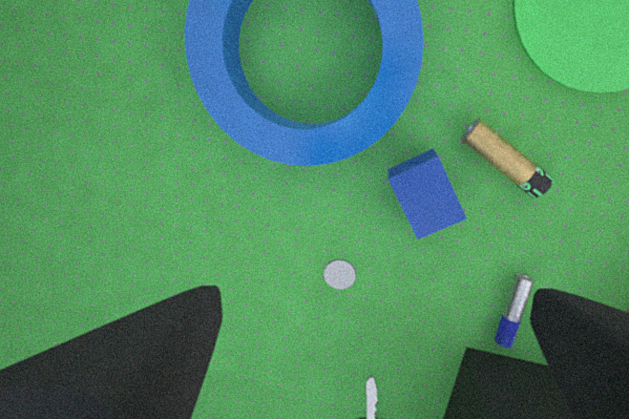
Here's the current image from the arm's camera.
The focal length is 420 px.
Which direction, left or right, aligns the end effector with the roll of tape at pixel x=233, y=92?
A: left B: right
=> A
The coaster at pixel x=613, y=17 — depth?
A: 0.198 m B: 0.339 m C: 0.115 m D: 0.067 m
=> A
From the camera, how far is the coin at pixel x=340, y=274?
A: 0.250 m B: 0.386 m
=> A
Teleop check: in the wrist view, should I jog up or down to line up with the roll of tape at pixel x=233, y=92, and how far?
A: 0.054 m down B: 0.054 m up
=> B
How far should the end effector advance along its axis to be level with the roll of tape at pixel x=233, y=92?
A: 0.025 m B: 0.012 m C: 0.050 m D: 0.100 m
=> D
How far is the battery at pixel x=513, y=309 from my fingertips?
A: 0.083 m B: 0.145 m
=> B
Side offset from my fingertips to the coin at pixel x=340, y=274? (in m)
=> 0.012 m left
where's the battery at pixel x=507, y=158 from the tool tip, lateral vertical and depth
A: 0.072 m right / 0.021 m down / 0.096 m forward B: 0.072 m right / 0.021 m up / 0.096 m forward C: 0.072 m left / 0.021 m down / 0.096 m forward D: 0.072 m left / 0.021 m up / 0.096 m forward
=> B
